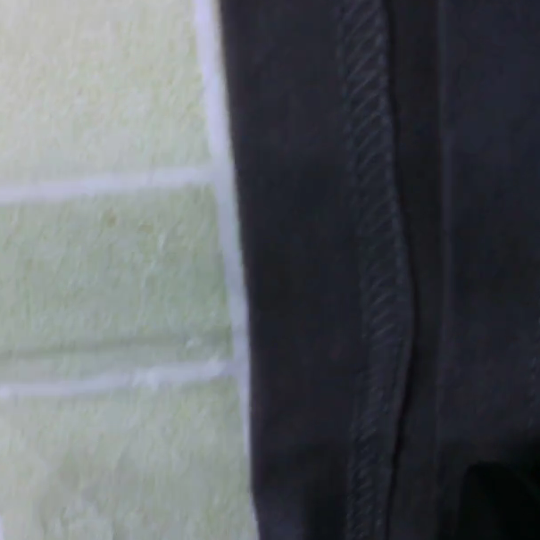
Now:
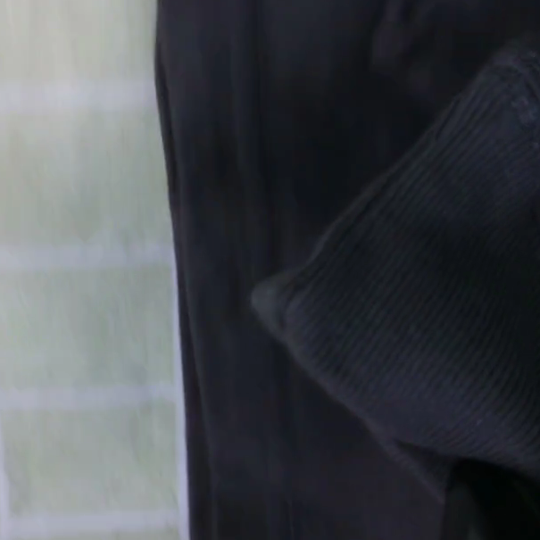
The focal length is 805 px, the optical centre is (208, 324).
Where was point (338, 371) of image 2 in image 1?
moved
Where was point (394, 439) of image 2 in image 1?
moved
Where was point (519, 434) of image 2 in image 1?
moved
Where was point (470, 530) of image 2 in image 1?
on the gripper
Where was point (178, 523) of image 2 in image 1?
[207, 157]
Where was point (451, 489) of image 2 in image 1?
on the gripper
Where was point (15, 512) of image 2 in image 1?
out of view
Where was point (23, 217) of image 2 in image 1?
out of view
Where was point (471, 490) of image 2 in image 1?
on the gripper
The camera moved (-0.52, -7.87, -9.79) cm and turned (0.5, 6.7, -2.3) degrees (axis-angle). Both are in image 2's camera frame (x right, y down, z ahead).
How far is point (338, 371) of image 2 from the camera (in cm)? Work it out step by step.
Same point in image 1: it moved, so can't triangulate
Estimated depth ≈ 11.7 cm
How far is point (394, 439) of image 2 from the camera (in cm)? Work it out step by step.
Same point in image 1: it moved, so can't triangulate
Estimated depth ≈ 12.2 cm
